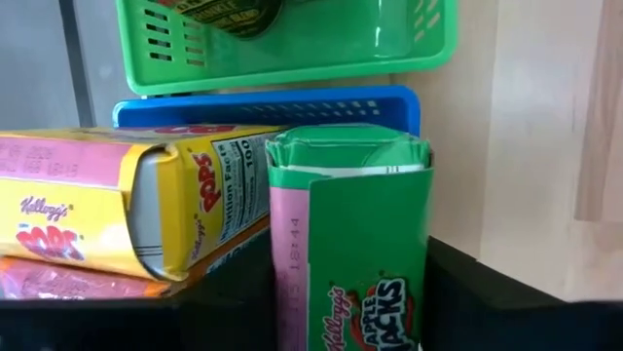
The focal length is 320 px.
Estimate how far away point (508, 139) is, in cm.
16.7
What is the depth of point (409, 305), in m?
0.07
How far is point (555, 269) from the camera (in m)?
0.17
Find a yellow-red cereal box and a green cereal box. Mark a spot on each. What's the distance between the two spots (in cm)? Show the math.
Yellow-red cereal box: at (116, 214), depth ≈ 7.9 cm
Green cereal box: at (360, 224), depth ≈ 6.5 cm
Difference across the image ≈ 5.9 cm
Depth difference = 7.9 − 6.5 = 1.4 cm
Total distance = √(difference across the image² + depth difference²) = √(5.9² + 1.4²) = 6.1 cm
